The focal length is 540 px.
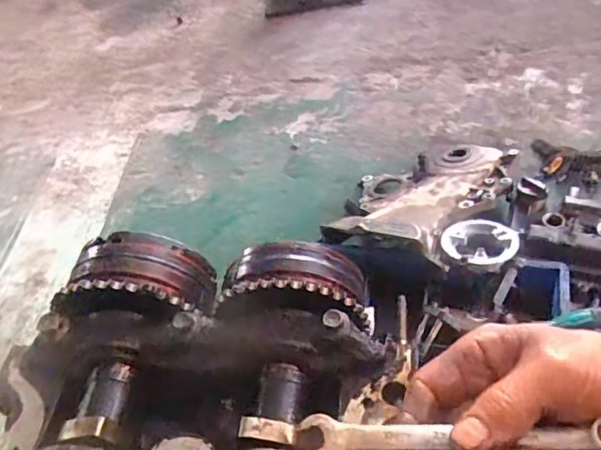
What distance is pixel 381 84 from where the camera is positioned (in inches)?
55.92

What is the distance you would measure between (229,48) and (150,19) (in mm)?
405

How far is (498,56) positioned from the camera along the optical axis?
135.2 cm

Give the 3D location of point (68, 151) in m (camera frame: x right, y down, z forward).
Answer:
(-0.605, -0.196, 1.488)

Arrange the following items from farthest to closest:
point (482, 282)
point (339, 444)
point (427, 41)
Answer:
point (427, 41), point (482, 282), point (339, 444)

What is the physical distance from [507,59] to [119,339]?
1.33 m

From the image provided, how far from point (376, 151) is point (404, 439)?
105.4cm

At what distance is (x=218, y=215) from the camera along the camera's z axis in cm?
117.3

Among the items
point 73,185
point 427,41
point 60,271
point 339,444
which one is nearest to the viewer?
point 339,444

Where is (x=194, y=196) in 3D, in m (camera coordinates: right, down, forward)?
(-0.236, -0.066, 1.254)

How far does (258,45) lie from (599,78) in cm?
96.0

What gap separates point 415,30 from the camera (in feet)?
5.21

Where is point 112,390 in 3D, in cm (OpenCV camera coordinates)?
(-10.1, 9.0, 30.5)

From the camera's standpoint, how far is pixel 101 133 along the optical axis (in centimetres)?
150.9

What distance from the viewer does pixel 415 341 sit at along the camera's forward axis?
0.82m

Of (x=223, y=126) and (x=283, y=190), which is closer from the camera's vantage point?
(x=283, y=190)

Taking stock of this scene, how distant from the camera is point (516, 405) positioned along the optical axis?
22.9cm

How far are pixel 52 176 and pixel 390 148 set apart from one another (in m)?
0.85

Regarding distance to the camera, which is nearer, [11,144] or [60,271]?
[60,271]

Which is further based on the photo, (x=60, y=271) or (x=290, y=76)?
(x=290, y=76)

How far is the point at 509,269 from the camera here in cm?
80.8

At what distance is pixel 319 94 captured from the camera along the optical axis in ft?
4.63

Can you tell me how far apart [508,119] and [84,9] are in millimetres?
1521
